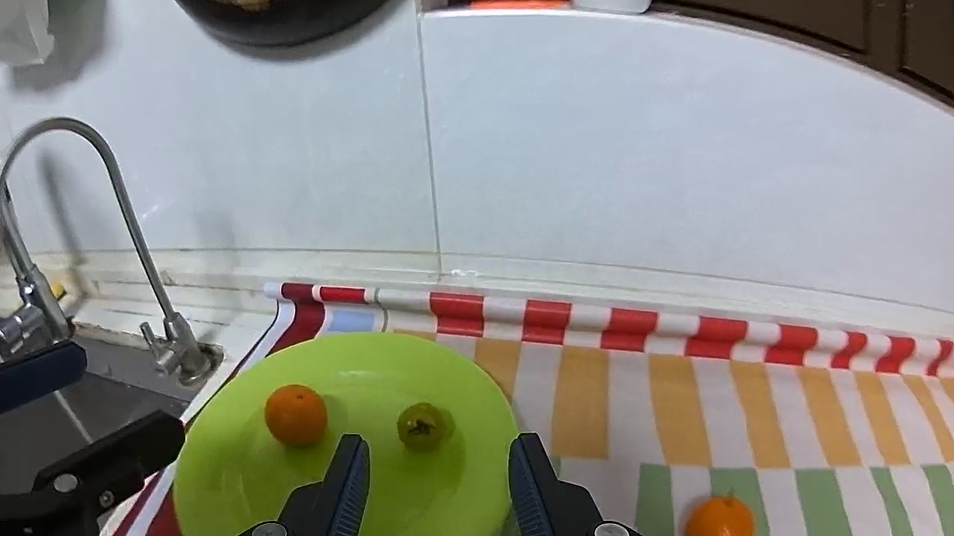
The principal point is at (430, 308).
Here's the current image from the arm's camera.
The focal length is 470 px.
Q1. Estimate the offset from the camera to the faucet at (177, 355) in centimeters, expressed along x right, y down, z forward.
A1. (-22.5, 2.9, 35.6)

